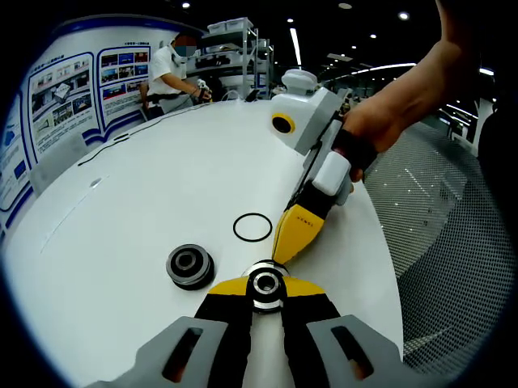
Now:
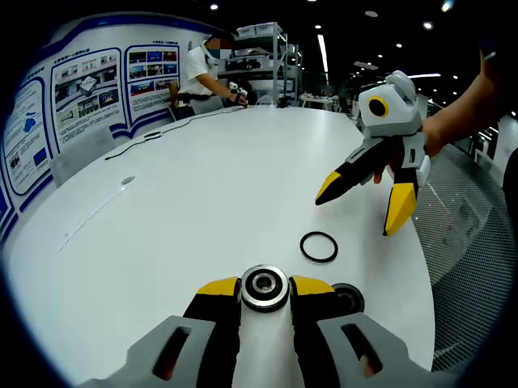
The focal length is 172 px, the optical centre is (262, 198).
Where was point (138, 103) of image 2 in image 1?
[111, 106]
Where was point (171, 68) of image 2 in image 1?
[142, 69]
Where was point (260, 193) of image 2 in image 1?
[204, 181]
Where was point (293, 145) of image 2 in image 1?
[249, 134]
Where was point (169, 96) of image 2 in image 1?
[140, 98]
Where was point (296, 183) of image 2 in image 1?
[242, 169]
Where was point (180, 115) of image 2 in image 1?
[151, 116]
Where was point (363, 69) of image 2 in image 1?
[336, 60]
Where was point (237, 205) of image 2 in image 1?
[181, 194]
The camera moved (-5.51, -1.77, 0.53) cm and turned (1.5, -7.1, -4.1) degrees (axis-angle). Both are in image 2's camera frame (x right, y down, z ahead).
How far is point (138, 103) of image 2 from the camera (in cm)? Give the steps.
Match in image 1: (111, 106)
Lens distortion: too large to triangulate
Estimated depth ≈ 149.5 cm
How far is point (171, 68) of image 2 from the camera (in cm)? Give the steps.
Match in image 1: (142, 69)
Lens distortion: too large to triangulate
Estimated depth ≈ 167.6 cm
